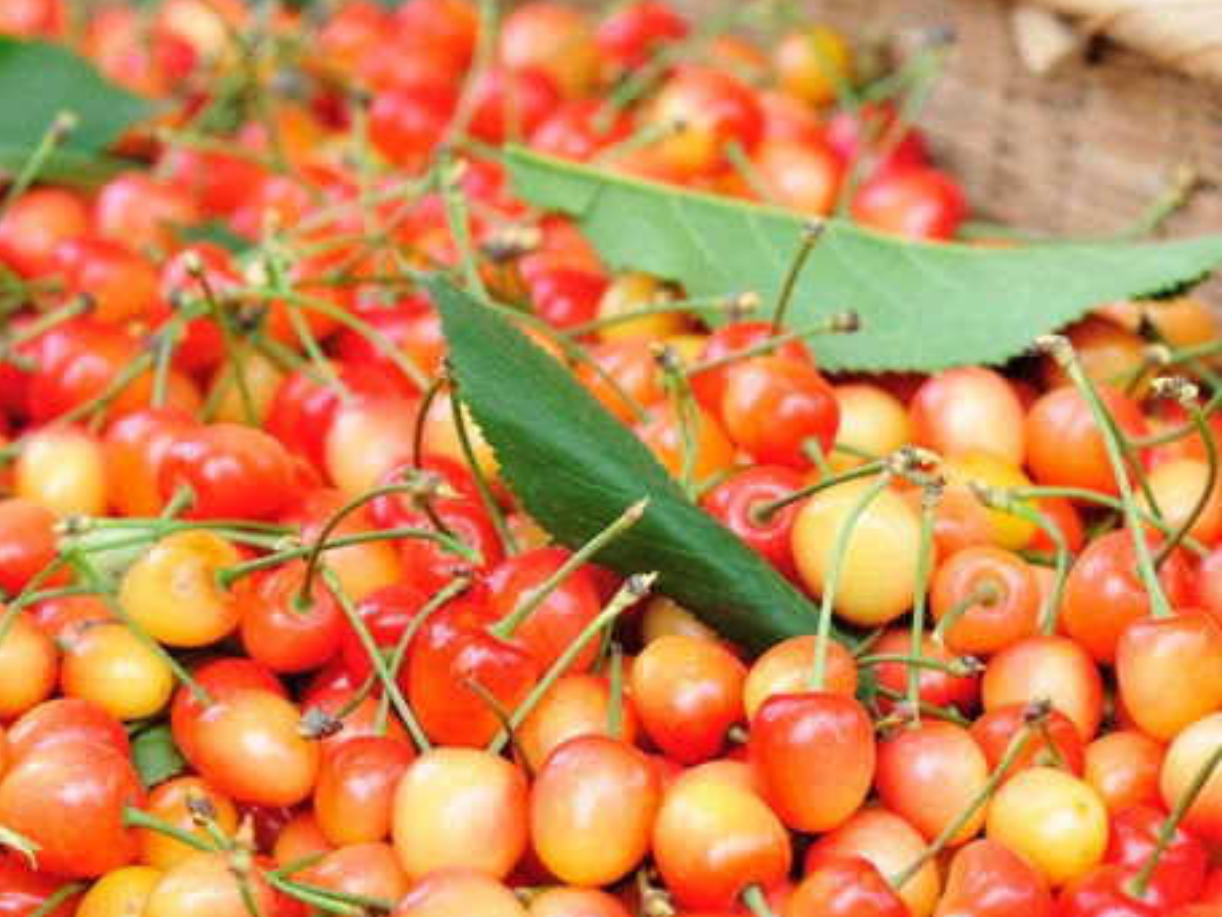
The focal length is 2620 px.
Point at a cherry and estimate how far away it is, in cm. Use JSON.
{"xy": [593, 811], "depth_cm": 31.9}
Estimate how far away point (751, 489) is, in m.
0.36
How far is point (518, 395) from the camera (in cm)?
34.0
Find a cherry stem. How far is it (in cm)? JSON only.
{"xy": [1116, 467], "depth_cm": 34.2}
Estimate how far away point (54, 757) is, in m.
0.33
